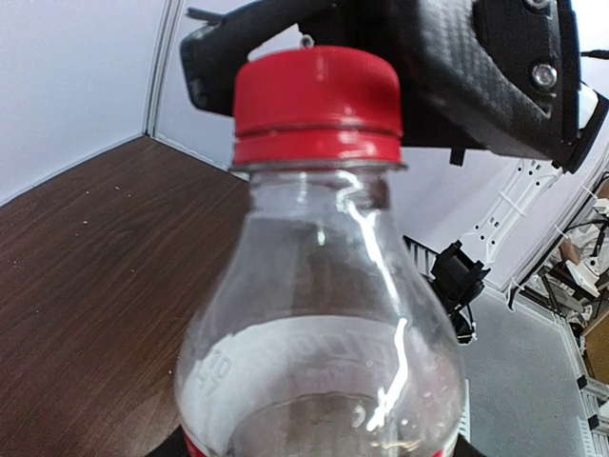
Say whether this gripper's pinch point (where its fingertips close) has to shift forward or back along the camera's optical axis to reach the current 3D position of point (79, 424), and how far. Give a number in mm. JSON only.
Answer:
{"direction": "forward", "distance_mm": 131}

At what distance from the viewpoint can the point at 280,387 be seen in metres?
0.06

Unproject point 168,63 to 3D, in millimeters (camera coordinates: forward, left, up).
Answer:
(646, 351, 425)

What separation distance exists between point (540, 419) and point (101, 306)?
722 mm

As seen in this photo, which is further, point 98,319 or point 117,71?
point 117,71

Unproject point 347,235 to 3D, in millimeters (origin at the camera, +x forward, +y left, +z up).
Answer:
(60, -7, 0)

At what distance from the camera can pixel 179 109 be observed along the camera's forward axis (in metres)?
0.71

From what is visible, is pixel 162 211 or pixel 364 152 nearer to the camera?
pixel 364 152

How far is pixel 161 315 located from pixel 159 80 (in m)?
0.60

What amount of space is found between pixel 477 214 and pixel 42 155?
914 millimetres

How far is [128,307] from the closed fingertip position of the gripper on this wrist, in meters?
0.35

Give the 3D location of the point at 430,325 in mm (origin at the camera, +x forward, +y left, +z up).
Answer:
(64, -25, -19)

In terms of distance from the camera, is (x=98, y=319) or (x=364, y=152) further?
(x=98, y=319)

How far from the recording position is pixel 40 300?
30.0 centimetres

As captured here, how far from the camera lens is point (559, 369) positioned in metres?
0.54

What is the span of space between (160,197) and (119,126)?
27.5cm

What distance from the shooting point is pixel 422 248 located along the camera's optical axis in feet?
2.37

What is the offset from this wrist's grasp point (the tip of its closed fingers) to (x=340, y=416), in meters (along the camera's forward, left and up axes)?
(-0.040, -0.004, 0.020)

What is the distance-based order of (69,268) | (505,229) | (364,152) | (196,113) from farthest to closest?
(196,113) → (505,229) → (69,268) → (364,152)

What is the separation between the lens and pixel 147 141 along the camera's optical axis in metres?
0.68

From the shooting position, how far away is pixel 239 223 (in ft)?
1.86

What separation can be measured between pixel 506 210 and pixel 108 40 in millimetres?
778

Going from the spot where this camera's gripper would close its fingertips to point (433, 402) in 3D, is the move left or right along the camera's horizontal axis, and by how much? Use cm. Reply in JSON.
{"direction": "right", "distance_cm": 2.3}

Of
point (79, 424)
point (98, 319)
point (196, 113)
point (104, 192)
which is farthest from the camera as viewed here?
point (196, 113)

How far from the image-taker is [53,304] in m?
0.31

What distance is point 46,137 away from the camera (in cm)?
43.8

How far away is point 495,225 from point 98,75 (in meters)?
0.78
